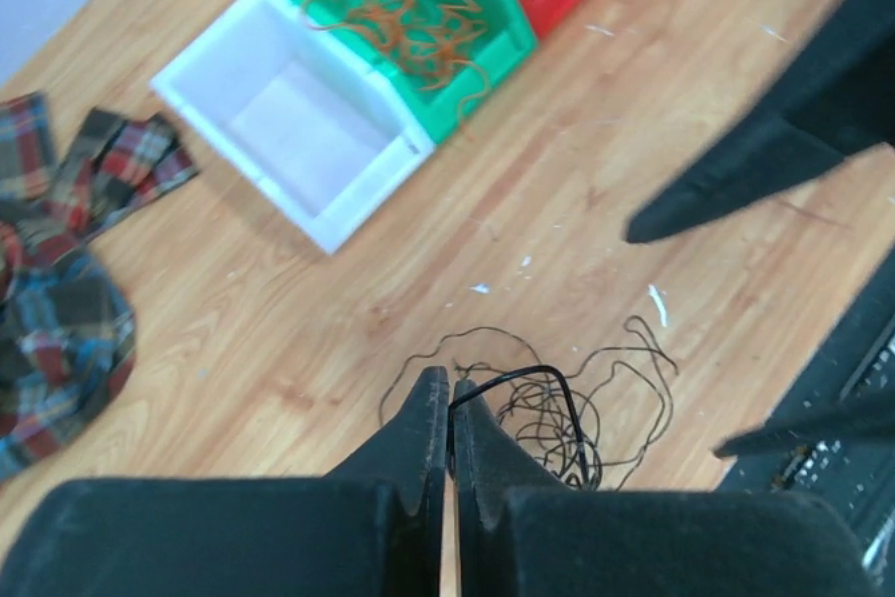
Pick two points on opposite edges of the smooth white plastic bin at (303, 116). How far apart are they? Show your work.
Real span ≈ 18.7 cm
Edge pixels: (210, 26), (386, 196)
Apparent span = √((386 - 210)² + (196 - 26)²) = 245 px
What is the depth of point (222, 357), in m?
0.462
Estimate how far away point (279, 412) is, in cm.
44.9
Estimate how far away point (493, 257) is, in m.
0.462
